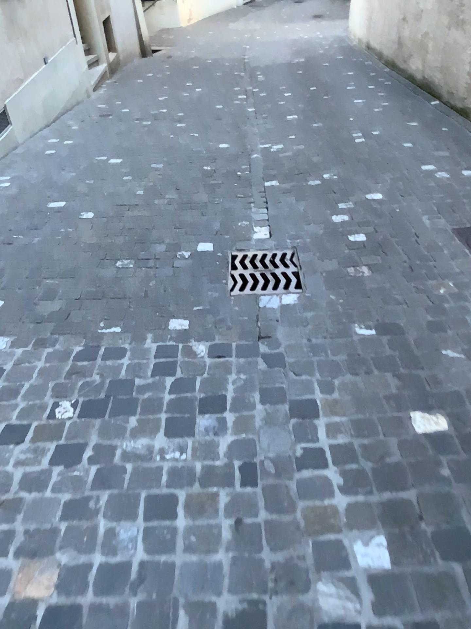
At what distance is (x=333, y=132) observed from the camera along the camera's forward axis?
497 centimetres

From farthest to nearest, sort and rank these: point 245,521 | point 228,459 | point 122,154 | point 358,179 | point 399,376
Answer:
point 122,154 > point 358,179 > point 399,376 > point 228,459 > point 245,521

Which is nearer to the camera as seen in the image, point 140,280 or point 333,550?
point 333,550

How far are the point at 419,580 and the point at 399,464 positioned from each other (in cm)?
36

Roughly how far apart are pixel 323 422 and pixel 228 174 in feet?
9.35

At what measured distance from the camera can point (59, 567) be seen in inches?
52.0

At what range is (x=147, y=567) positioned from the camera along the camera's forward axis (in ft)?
4.31

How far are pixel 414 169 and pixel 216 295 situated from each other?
2.20 metres

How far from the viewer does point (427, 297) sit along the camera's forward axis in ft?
7.70

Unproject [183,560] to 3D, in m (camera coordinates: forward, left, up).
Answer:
(1.33, 0.13, -0.64)

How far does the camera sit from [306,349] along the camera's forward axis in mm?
2096

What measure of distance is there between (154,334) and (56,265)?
3.16 feet

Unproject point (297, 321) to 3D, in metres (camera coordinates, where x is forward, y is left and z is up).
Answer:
(2.27, -0.27, -0.06)

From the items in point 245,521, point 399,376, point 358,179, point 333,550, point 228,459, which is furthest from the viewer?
point 358,179

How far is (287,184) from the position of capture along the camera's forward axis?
12.7ft

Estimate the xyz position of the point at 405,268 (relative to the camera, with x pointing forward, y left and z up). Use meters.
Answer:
(2.61, -0.85, 0.20)

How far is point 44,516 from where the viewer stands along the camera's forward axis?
1.46 m

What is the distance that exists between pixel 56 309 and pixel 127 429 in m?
0.95

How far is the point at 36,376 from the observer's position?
203 centimetres

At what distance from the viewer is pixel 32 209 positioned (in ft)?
12.0

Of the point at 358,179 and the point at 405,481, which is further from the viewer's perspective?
the point at 358,179

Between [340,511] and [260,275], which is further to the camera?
[260,275]

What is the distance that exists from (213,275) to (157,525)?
4.92 ft
